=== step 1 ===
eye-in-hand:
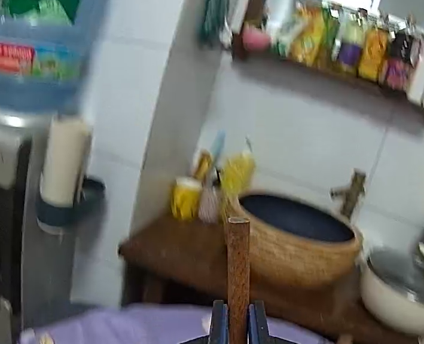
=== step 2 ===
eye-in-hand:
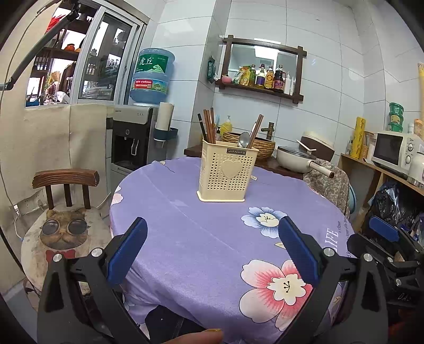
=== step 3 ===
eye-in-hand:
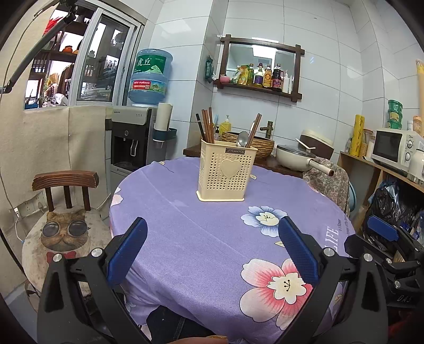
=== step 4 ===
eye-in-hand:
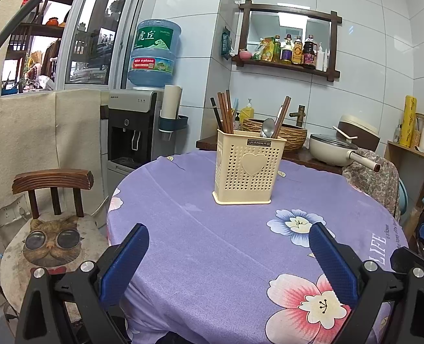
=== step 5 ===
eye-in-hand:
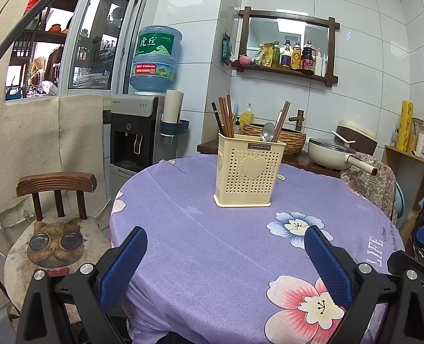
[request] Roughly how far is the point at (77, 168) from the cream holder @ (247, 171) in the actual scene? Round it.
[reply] 92 centimeters
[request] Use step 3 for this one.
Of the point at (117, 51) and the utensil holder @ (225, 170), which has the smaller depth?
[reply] The utensil holder @ (225, 170)
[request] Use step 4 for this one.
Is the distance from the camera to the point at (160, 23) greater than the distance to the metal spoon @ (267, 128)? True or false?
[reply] True
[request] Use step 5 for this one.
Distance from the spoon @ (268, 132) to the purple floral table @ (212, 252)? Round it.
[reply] 31 centimeters
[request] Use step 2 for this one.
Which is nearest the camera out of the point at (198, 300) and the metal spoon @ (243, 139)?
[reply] The point at (198, 300)
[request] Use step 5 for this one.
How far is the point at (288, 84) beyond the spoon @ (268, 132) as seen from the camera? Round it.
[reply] 78 centimeters
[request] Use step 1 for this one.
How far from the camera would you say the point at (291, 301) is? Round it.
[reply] 81 centimeters
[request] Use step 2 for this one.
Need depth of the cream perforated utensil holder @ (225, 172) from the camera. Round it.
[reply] 41 centimeters
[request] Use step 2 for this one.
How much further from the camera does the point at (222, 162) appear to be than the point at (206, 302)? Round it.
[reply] 24 centimeters
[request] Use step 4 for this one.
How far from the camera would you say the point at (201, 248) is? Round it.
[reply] 29 centimeters
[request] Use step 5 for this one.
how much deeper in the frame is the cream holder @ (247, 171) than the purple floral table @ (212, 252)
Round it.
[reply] 13 centimeters
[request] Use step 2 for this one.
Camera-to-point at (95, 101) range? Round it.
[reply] 80 centimeters
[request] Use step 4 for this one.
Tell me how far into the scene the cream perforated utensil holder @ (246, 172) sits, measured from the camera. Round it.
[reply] 41 centimeters
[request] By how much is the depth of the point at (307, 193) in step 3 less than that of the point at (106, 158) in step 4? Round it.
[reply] 53 centimeters
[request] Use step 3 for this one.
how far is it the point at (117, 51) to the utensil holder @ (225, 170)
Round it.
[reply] 122 centimeters
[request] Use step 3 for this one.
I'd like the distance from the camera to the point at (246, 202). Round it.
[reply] 45 centimeters
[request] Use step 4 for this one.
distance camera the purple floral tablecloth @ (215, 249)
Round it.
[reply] 29 centimeters
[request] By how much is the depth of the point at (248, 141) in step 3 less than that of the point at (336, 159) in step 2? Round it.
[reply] 74 centimeters
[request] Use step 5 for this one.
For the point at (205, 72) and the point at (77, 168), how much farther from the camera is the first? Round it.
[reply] 15 centimeters
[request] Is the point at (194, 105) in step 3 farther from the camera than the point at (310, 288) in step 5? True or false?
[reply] True
